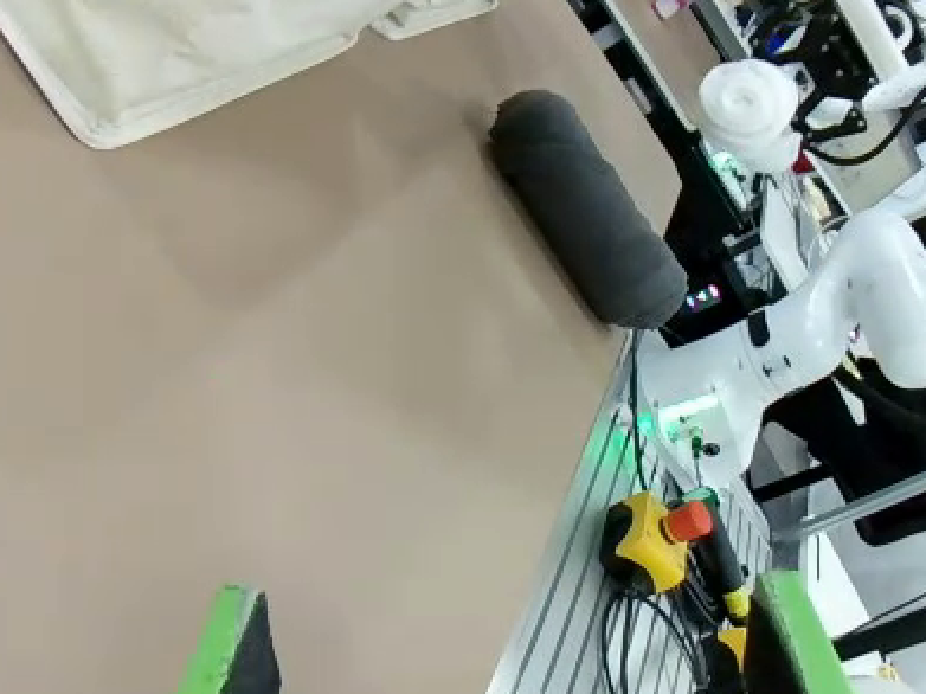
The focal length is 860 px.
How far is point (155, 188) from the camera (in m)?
0.363
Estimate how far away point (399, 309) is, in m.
0.480
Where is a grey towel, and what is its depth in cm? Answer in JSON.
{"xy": [619, 261], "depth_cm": 65.5}
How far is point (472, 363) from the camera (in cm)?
51.7
